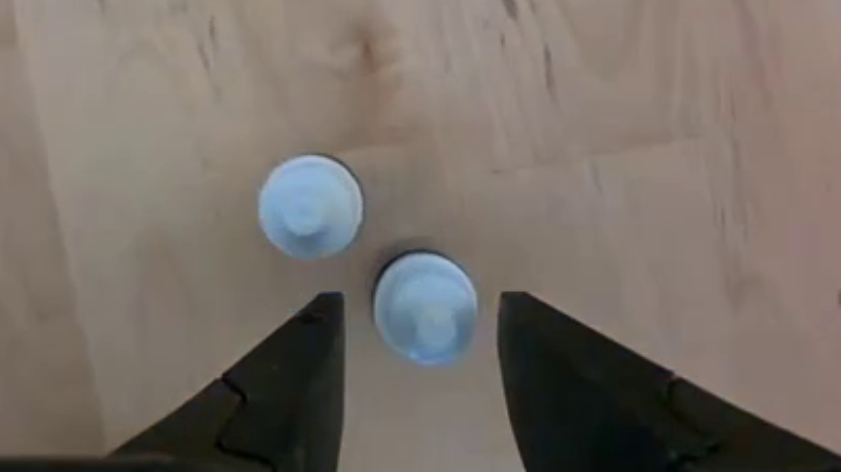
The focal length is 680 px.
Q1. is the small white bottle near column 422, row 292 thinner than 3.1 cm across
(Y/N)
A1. Y

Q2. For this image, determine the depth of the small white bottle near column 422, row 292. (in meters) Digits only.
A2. 0.114

